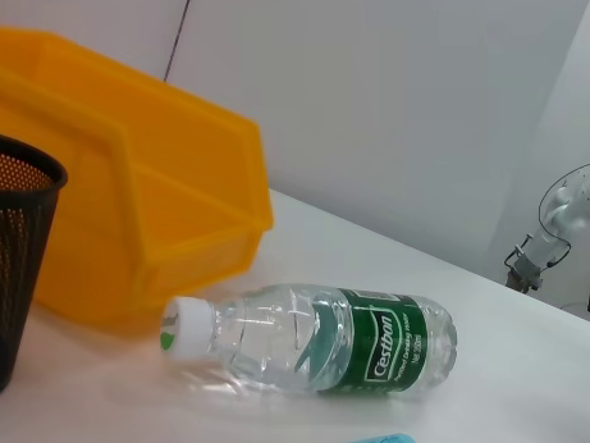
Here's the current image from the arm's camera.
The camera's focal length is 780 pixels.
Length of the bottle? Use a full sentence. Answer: The longest measurement of the bottle is around 181 mm.
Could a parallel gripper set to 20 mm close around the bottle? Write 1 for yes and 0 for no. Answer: 0
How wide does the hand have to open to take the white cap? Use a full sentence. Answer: The width across the white cap works out to 27 mm.
